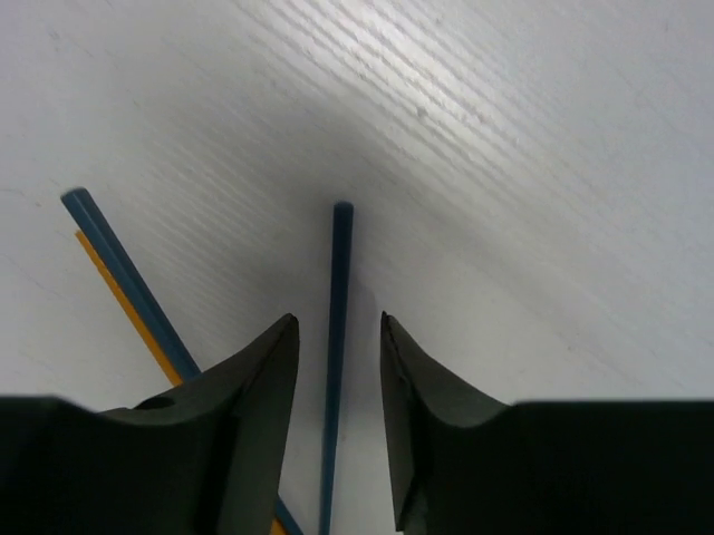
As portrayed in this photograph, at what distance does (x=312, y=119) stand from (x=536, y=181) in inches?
3.11

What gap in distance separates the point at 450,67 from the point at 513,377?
120mm

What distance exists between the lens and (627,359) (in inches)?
6.96

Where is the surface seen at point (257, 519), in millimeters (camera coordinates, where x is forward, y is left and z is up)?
(88, 20, -50)

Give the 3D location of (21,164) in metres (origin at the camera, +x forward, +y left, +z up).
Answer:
(0.144, 0.112, 0.037)

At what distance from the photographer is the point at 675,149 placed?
0.148 m

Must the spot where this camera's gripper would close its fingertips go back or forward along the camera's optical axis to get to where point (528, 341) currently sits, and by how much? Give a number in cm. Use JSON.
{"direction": "forward", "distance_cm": 2.3}

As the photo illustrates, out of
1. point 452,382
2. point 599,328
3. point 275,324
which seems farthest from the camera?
point 599,328

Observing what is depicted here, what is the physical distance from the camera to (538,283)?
16.4cm

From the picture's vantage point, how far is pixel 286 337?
12.3 cm

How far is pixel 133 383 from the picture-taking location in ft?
0.572

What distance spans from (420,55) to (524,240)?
0.073m

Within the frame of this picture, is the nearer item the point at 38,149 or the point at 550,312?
the point at 38,149

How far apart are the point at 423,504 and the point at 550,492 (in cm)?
4.4

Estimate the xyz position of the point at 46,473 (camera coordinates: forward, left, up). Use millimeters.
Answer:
(33, 24, -15)

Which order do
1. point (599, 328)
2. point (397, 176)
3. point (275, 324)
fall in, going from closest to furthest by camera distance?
point (275, 324) < point (397, 176) < point (599, 328)

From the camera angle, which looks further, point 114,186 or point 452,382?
point 114,186

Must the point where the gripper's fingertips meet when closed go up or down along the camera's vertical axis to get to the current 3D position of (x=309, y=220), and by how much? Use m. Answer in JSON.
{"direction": "up", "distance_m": 0.035}

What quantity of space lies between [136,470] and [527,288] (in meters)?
0.148

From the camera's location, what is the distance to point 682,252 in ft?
0.529

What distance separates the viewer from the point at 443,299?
0.165m

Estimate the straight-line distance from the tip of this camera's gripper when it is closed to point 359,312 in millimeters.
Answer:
18

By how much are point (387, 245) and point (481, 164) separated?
42mm

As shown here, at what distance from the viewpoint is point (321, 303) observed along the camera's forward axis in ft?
0.539

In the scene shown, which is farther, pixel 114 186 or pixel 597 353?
pixel 597 353

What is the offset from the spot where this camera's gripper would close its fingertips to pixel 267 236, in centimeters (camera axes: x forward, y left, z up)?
(0.6, 2.6, 3.0)

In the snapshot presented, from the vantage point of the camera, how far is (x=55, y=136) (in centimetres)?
14.1
